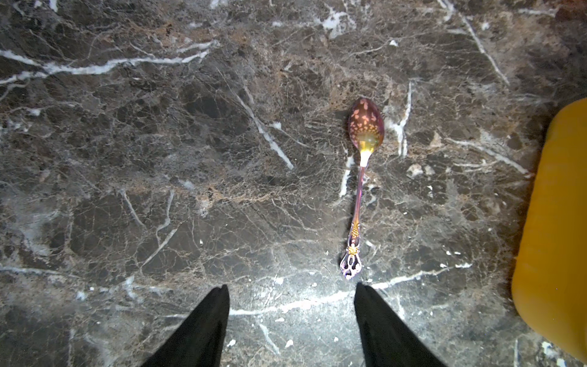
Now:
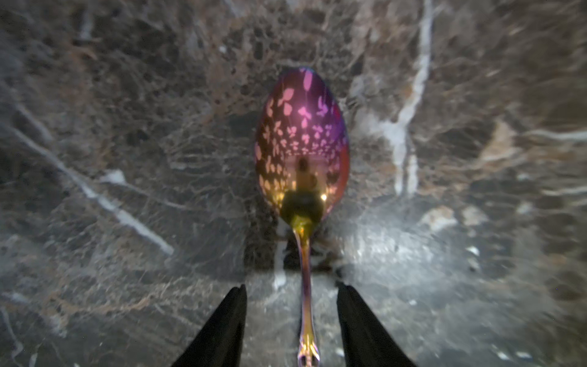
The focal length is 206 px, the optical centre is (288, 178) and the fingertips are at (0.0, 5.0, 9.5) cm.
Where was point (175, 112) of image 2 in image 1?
[313, 103]
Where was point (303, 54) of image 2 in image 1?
[367, 94]
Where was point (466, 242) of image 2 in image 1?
[427, 182]
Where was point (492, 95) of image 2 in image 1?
[432, 122]
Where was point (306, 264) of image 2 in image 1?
[361, 178]
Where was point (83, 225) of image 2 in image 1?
[250, 146]
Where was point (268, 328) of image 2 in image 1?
[331, 222]
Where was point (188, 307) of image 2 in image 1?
[290, 203]
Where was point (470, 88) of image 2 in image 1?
[424, 118]
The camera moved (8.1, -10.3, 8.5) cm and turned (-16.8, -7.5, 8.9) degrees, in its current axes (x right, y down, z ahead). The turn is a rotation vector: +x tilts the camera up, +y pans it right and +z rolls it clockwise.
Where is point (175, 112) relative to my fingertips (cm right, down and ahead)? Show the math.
In image 1: (313, 103)
Lens distortion: small
Without the rotation = (313, 103) rotated by (16.8, 7.5, -8.9) degrees = (328, 15)
Shift in x = 328 - 175 = 153 px
Pixels from centre = 328 - 288 = 40 px
Depth = (focal length · move right - pixels from centre · move ahead) / shift = (206 · 8.1 - 40 · 8.5) / 153 = (1668.6 - 340) / 153 = 1328.6 / 153 = 8.7 cm
Right of the camera ≈ -4.8 cm
Down from the camera ≈ -2.6 cm
Offset = (right, down, depth) - fingertips = (-4.8, -2.6, 8.7) - (0.0, 5.0, 9.5) = (-4.8, -7.6, -0.8) cm
Between the fingers? no
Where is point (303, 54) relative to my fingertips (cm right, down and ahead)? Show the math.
In image 1: (367, 94)
Lens distortion: small
Without the rotation = (367, 94) rotated by (16.8, 7.5, -8.9) degrees = (397, -16)
Shift in x = 397 - 303 = 94 px
Pixels from centre = 397 - 288 = 109 px
Depth = (focal length · move right - pixels from centre · move ahead) / shift = (206 · 8.1 - 109 · 8.5) / 94 = (1668.6 - 926.5) / 94 = 742.1 / 94 = 7.9 cm
Right of the camera ≈ 0.6 cm
Down from the camera ≈ -4.4 cm
Offset = (right, down, depth) - fingertips = (0.6, -4.4, 7.9) - (0.0, 5.0, 9.5) = (0.6, -9.4, -1.6) cm
Between the fingers? no
